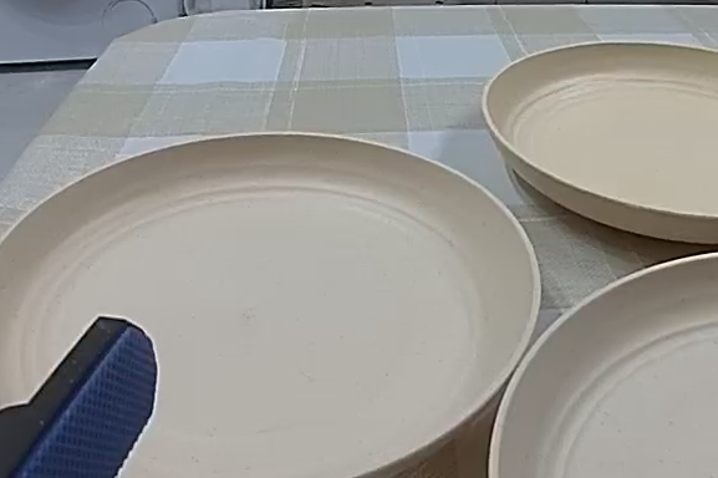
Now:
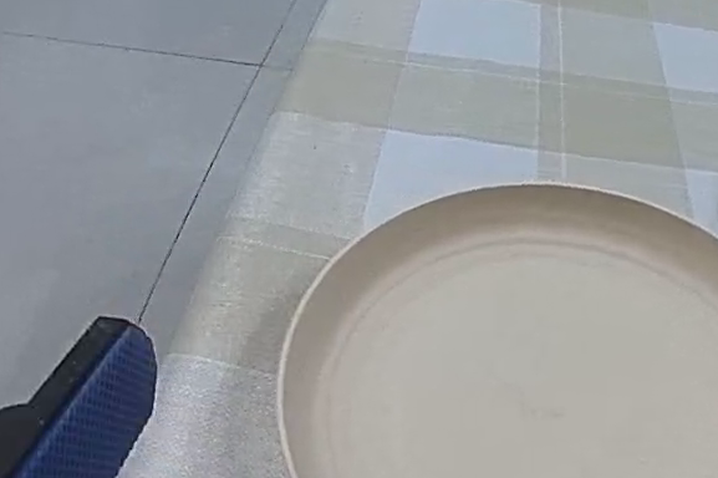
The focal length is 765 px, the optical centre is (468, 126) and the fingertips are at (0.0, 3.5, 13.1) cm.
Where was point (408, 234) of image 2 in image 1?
[111, 189]
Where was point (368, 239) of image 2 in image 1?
[65, 193]
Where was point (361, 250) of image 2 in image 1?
[58, 203]
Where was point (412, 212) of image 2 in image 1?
[111, 169]
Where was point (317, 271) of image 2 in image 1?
[16, 223]
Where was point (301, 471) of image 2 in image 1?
out of view
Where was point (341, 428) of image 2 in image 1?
[36, 348]
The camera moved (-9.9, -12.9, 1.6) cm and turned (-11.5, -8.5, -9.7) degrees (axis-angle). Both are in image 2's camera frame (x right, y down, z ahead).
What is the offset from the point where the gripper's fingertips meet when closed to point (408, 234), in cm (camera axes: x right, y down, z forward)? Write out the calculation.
In image 1: (111, 189)
Lens distortion: significant, but it mostly cancels in the depth
Corrected for the turn = (111, 189) rotated by (11.5, 8.5, 9.7) degrees = (245, -13)
Shift in y = -13 - 234 = -247 px
Pixels from centre = -13 - 126 = -139 px
Depth = (focal length * move down - pixels from centre * move ahead) / shift = (765 * (-12.9) - (-139) * 1.6) / (-247) = (-9868.5 - (-222.4)) / (-247) = -9646.1 / (-247) = 39.1 cm
Right of the camera = (x - centre x) * depth / focal length = (408 - 468) * 39.1 / 765 = -3.1 cm
Down from the camera = (y - centre y) * depth / focal length = (234 - 126) * 39.1 / 765 = 5.5 cm
Offset = (right, down, depth) - fingertips = (-3.1, 5.5, 39.1) - (0.0, 3.5, 13.1) = (-3.1, 2.0, 26.0) cm
If I closed now, would that point be between the fingertips? no
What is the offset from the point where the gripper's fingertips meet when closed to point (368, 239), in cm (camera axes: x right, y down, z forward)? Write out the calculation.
In image 1: (65, 193)
Lens distortion: significant, but it mostly cancels in the depth
Corrected for the turn = (65, 193) rotated by (11.5, 8.5, 9.7) degrees = (204, -16)
Shift in y = -16 - 239 = -255 px
Pixels from centre = -16 - 126 = -142 px
Depth = (focal length * move down - pixels from centre * move ahead) / shift = (765 * (-12.9) - (-142) * 1.6) / (-255) = (-9868.5 - (-227.2)) / (-255) = -9641.3 / (-255) = 37.8 cm
Right of the camera = (x - centre x) * depth / focal length = (368 - 468) * 37.8 / 765 = -4.9 cm
Down from the camera = (y - centre y) * depth / focal length = (239 - 126) * 37.8 / 765 = 5.6 cm
Offset = (right, down, depth) - fingertips = (-4.9, 5.6, 37.8) - (0.0, 3.5, 13.1) = (-4.9, 2.1, 24.7) cm
If I closed now, would that point be between the fingertips? no
